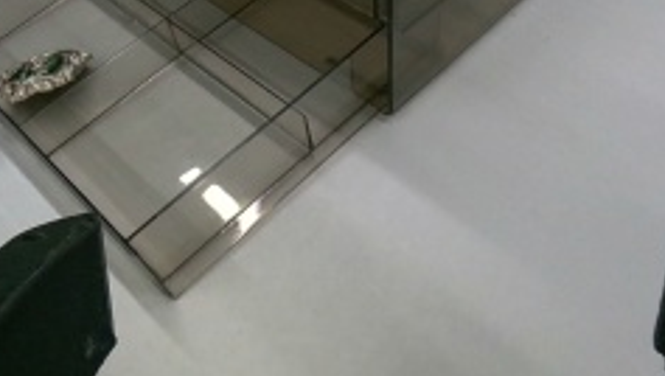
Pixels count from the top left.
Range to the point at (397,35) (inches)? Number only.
7.1
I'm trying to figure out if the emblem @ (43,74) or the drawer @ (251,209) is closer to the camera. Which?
drawer
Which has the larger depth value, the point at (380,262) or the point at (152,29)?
point at (152,29)
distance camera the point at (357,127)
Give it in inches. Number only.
8.3
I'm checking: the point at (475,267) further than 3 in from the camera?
Yes
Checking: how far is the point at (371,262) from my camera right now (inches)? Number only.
7.1
